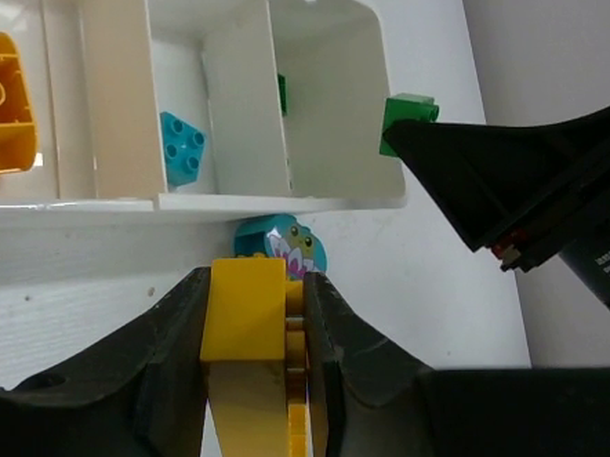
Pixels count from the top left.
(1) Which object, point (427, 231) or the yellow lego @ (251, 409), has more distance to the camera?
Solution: Comparing the yellow lego @ (251, 409) and point (427, 231), the more distant object is point (427, 231).
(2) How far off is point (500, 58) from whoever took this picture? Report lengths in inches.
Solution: Point (500, 58) lies at roughly 29.9 inches from the camera.
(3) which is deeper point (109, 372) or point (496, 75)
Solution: Checking point (109, 372) against point (496, 75), the farther from the camera turns out to be point (496, 75).
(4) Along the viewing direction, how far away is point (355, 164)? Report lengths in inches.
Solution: The estimated depth of point (355, 164) from the camera is 15.0 inches.
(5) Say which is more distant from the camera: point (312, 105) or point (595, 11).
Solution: Measured from the camera, the farther of point (312, 105) and point (595, 11) is point (595, 11).
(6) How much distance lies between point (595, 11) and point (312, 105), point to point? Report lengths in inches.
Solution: Straight-line distance, point (595, 11) to point (312, 105): 19.3 inches.
